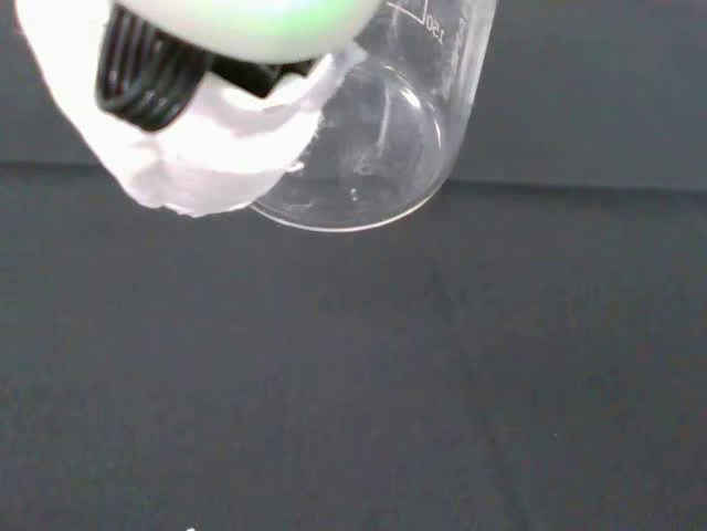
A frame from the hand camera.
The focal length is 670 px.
Estimate the distance between the camera and pixel (502, 402). Reply in plain English. Answer: The camera is 12.7 in from pixel (502, 402).
Depth to pixel (229, 282), please. Reply in plain English. Answer: Roughly 13.0 in from the viewpoint.
Is pixel (217, 514) more distant from the camera than 20 in? Answer: No.
Give me the range from the camera to pixel (49, 115). Reply in plain English. Answer: It's 14.8 in away.
